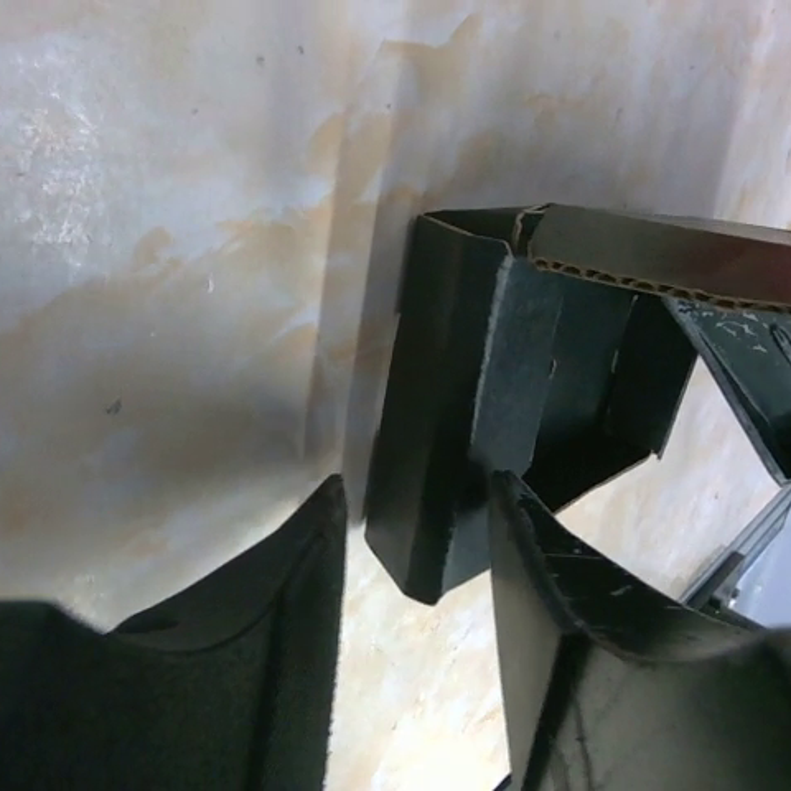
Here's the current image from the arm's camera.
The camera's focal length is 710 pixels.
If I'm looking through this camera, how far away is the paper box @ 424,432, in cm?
approximately 16 cm
